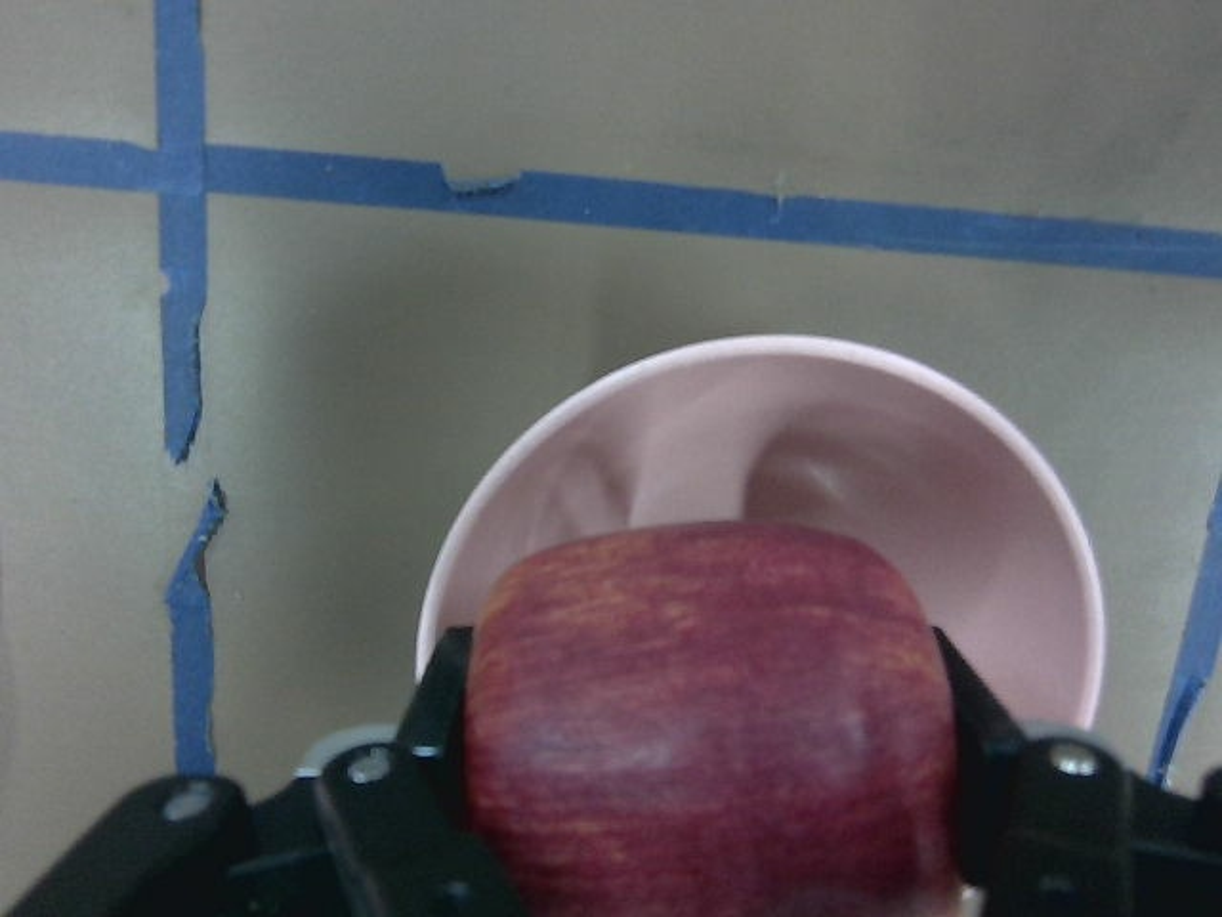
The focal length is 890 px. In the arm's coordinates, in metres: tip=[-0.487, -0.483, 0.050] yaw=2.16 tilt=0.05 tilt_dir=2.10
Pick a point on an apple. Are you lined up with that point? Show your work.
Apple: pixel (711, 726)
Where the gripper would land: (690, 671)
Gap right in the picture ~ -0.002 m
Gap up in the picture ~ 0.015 m, after correcting for the viewing angle (in raw pixels, the point is below the landing spot)
Picture right, in the arm's axes = (cos(yaw), sin(yaw)) = (cos(2.16), sin(2.16)) = (-0.556, 0.831)
Picture up, in the arm's axes = (-sin(yaw), cos(yaw)) = (-0.831, -0.556)
Move = gap right * picture right + gap up * picture up = -0.002 * (-0.556, 0.831) + 0.015 * (-0.831, -0.556) = (-0.011, -0.010) m
Goal = tip + move = (-0.487, -0.483) + (-0.011, -0.010) = (-0.498, -0.493) m
Distance to move = sqrt((-0.011)**2 + (-0.010)**2) = 0.015 m
Lined up (within 0.02 m)? 0.015 < 0.02, so yes
